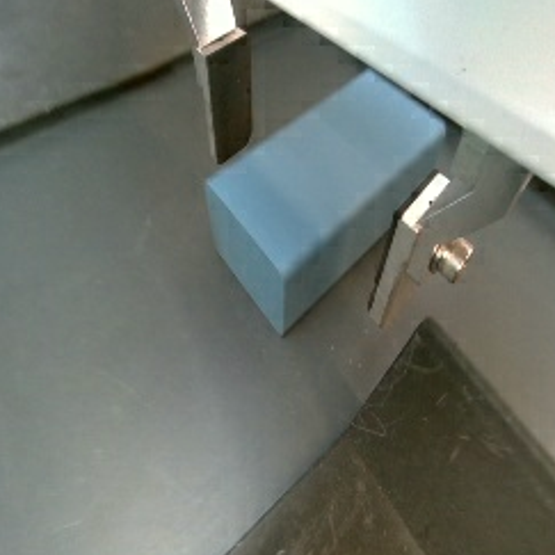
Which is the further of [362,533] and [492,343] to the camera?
[492,343]

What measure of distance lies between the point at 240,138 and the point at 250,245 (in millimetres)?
40

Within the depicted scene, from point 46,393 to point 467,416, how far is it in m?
0.146

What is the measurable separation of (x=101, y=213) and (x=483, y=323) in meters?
0.183

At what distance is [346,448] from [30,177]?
19.1 centimetres

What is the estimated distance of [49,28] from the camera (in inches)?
8.02

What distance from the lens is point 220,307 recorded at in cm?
15.4

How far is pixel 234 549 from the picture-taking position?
0.106m

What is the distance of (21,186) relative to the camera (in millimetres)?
188

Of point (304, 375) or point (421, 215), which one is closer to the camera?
point (421, 215)

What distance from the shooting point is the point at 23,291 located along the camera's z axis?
157 millimetres

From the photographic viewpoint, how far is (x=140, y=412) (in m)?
0.132

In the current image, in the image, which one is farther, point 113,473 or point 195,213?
point 195,213

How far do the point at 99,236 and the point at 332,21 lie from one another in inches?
5.39

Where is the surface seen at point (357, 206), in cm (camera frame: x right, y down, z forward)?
(3.1, -2.1, 14.0)

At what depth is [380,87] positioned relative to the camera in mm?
176

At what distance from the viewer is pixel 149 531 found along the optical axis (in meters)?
0.114

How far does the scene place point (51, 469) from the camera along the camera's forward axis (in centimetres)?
12.2

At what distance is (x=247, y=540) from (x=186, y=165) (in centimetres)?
14.5

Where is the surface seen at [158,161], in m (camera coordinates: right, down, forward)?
(-0.066, -0.048, 0.198)

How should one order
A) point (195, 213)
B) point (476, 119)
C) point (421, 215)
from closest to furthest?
point (476, 119) → point (421, 215) → point (195, 213)

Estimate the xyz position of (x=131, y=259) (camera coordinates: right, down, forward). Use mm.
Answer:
(-68, -6, 166)

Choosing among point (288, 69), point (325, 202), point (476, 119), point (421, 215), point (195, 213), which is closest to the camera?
point (476, 119)
